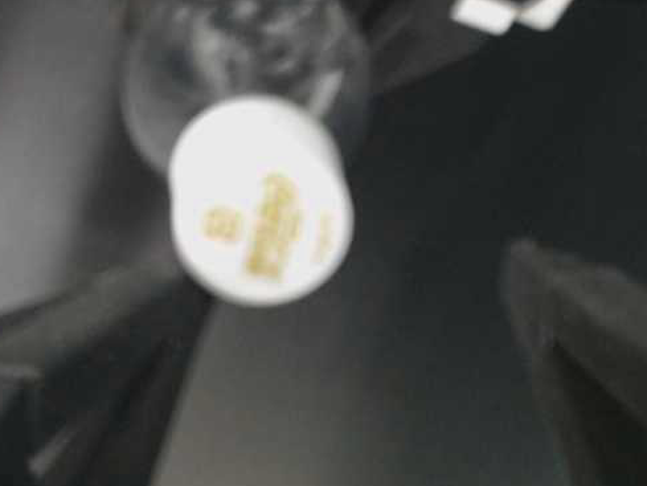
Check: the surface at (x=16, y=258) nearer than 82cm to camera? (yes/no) yes
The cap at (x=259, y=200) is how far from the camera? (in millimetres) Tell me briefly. In this image, the depth of the cap at (x=259, y=200) is roughly 142mm.
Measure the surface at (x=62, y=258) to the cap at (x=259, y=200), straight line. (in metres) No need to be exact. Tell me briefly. The distance of the surface at (x=62, y=258) from the cap at (x=259, y=200) is about 0.22m.
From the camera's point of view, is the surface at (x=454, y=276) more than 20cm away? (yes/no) yes
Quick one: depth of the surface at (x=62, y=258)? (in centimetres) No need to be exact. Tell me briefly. The distance between the lens and the surface at (x=62, y=258) is 34cm.
